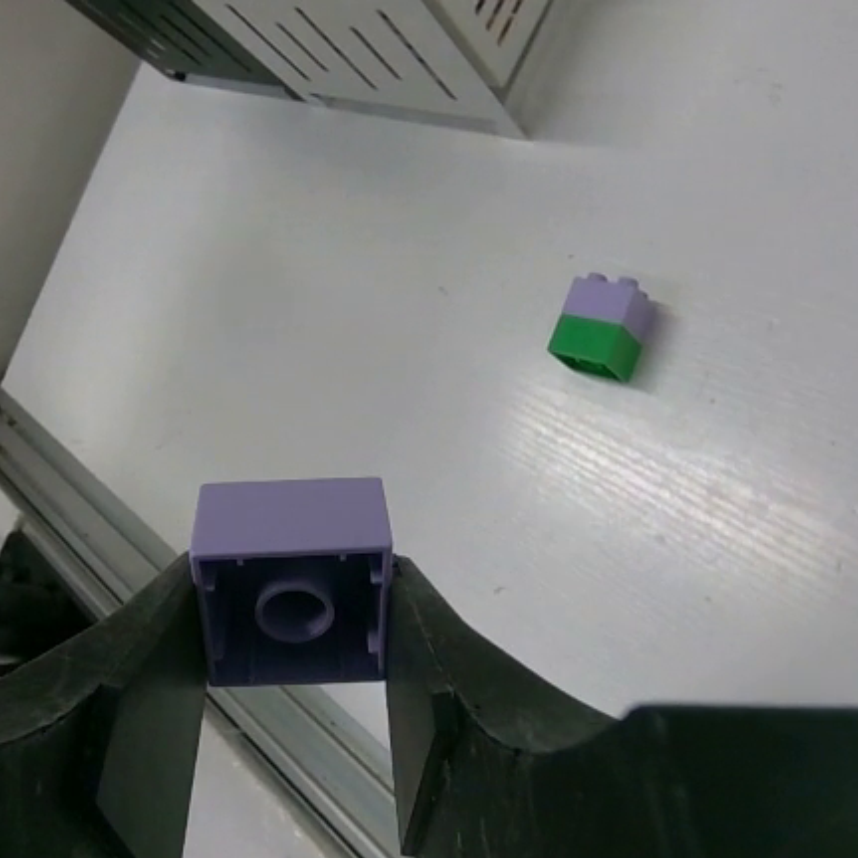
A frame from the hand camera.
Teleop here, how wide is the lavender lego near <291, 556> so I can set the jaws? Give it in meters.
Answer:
0.032 m
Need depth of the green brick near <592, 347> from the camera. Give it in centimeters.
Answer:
36.2 cm
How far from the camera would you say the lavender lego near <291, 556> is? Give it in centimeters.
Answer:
12.6 cm
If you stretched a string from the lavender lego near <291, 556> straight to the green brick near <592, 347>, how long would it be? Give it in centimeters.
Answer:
27.7 cm
